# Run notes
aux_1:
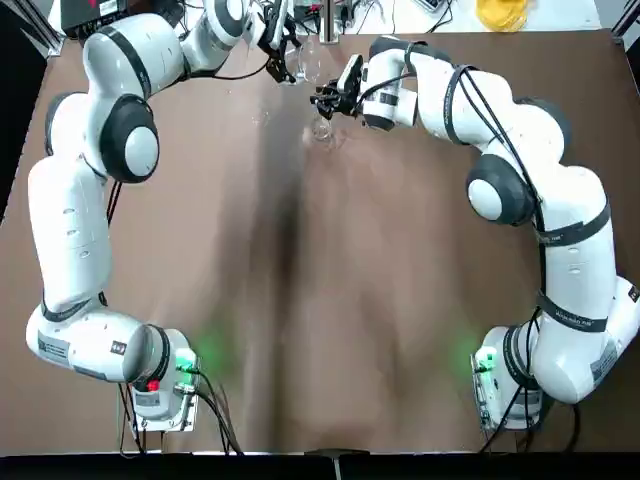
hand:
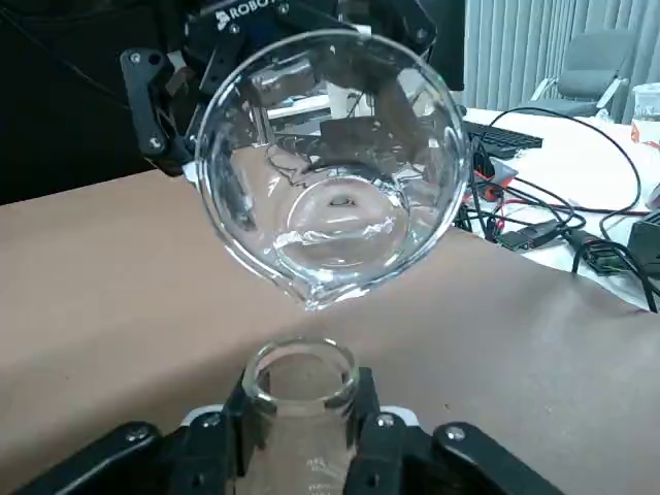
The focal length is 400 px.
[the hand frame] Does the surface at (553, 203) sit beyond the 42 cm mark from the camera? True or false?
True
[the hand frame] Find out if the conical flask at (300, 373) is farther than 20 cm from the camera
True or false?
False
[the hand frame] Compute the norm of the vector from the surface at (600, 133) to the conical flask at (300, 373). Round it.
101 cm
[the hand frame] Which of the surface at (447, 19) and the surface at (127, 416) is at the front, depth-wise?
The surface at (127, 416)
